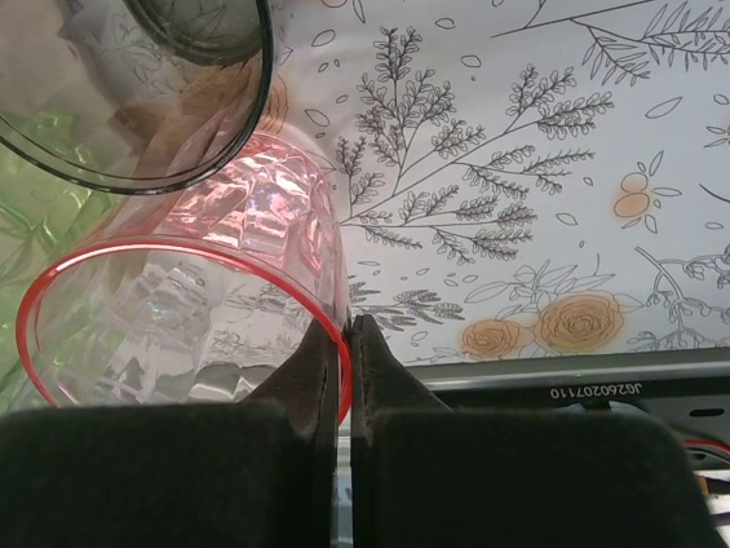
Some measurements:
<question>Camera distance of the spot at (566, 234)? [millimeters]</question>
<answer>210 millimeters or so.</answer>
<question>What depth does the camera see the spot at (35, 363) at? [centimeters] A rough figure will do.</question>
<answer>I'd estimate 13 centimeters.</answer>
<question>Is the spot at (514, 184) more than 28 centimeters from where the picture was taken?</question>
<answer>Nope.</answer>
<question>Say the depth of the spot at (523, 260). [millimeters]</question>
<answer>The camera is 219 millimeters from the spot at (523, 260).</answer>
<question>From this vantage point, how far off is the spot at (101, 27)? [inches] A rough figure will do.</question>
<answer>That's 7 inches.</answer>
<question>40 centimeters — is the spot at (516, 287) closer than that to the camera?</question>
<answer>Yep.</answer>
